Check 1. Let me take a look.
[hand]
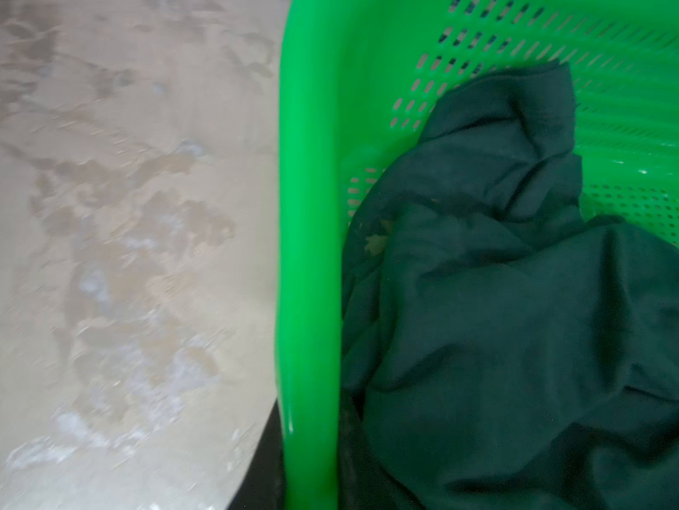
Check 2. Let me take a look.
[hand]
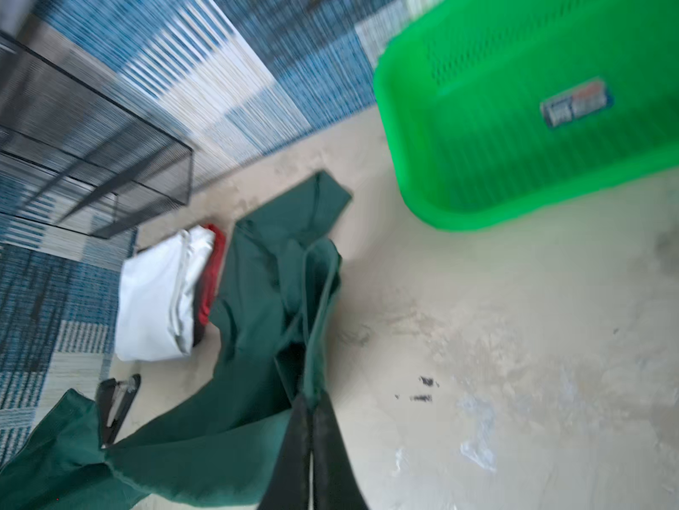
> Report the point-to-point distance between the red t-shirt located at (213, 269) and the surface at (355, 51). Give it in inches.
16.7 inches
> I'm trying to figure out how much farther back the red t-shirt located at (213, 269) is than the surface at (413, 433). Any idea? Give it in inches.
8.3 inches
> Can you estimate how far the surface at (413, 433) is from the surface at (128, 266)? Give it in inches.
24.7 inches
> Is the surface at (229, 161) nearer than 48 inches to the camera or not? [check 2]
yes
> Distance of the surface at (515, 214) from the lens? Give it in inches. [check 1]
6.7 inches
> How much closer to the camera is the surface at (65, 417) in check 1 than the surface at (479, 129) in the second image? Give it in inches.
9.2 inches
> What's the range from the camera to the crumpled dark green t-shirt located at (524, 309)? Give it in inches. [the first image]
5.5 inches
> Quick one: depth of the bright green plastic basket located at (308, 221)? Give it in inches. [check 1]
2.9 inches
